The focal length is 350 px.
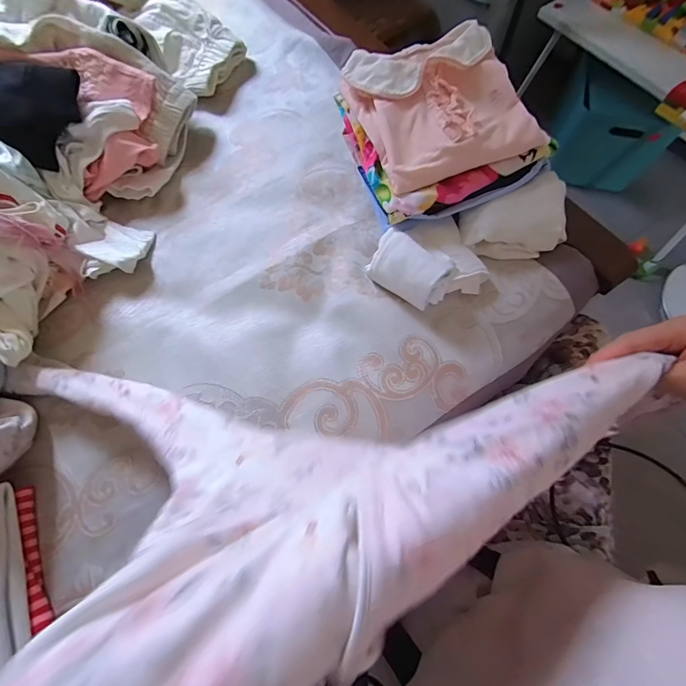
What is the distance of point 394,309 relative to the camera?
0.443m

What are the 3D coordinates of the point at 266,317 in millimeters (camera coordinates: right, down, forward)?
(-100, -33, 455)

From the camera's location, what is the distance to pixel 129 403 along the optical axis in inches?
14.87

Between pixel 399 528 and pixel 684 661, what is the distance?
6.71 inches

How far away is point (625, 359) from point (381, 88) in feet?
1.352

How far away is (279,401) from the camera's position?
413 millimetres

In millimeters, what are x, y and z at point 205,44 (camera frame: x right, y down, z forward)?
(-232, -503, 592)

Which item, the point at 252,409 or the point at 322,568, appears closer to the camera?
the point at 322,568

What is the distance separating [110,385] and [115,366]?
0.052 metres

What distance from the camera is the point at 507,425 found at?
0.232m

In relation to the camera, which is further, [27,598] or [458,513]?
[27,598]

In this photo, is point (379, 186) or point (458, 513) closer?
point (458, 513)

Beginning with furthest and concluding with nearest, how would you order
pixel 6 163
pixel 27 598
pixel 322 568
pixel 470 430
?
pixel 6 163 → pixel 27 598 → pixel 470 430 → pixel 322 568

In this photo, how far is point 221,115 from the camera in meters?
0.588

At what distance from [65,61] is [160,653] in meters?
0.694

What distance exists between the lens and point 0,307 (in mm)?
397

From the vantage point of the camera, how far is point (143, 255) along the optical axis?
482 millimetres

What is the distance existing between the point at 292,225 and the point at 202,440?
0.311 metres

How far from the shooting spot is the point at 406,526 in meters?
0.176

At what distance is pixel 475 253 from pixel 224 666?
43.4 centimetres

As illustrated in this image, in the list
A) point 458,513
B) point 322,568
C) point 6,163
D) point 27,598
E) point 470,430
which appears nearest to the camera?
point 322,568

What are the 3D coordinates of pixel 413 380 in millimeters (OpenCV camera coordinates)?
(83, 45, 414)

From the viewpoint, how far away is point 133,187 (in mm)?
519
